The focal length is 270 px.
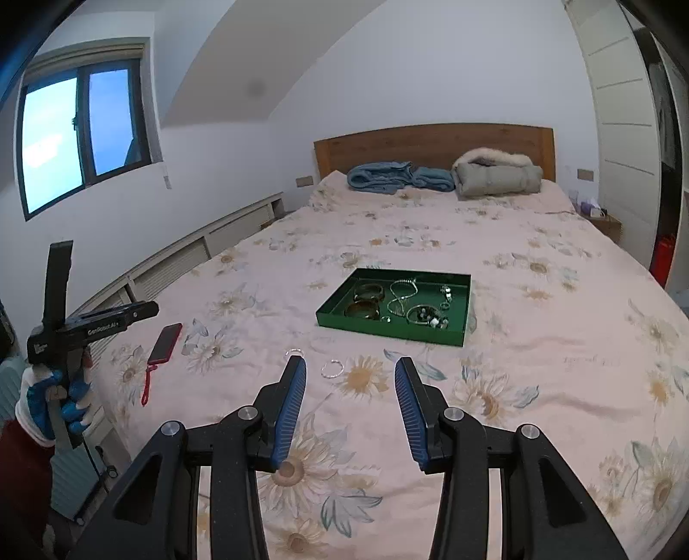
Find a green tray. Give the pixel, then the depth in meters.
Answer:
[388,330], 0.485 meters

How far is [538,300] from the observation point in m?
0.48

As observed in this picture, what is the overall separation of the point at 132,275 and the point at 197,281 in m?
0.66

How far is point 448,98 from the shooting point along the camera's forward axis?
4.676ft

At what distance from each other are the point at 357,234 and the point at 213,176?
4.065 feet

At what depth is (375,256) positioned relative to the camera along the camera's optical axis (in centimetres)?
83.6

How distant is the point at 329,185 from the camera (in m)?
1.72

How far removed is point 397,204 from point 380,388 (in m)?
1.26

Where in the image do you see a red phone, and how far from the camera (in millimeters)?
(165, 343), 594 millimeters

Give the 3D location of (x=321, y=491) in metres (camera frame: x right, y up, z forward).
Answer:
(-0.035, -0.238, 0.254)

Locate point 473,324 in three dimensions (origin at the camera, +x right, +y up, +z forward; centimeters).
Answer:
(23.7, -5.9, 47.2)

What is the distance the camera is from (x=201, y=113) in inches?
49.66

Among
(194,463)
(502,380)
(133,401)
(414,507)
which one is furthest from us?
(133,401)

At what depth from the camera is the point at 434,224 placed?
1.03m

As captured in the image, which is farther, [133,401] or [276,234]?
[276,234]

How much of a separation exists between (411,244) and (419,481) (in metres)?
0.76

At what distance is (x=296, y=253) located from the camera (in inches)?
39.45

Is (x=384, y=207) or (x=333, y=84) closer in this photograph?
(x=384, y=207)

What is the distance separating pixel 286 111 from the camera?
1872mm
